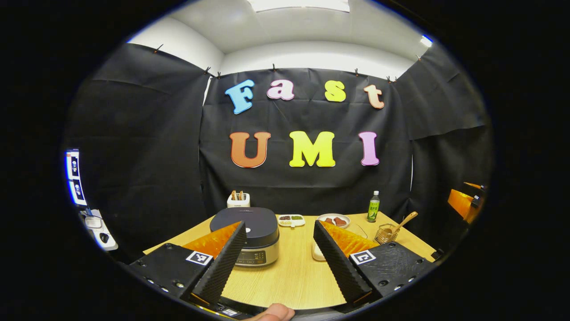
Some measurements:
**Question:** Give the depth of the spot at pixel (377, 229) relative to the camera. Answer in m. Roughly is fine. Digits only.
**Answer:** 0.55

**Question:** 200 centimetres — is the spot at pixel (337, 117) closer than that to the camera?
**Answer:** Yes

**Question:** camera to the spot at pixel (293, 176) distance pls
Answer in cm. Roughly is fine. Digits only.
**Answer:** 101

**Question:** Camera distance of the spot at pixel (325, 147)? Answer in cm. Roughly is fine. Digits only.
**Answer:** 102

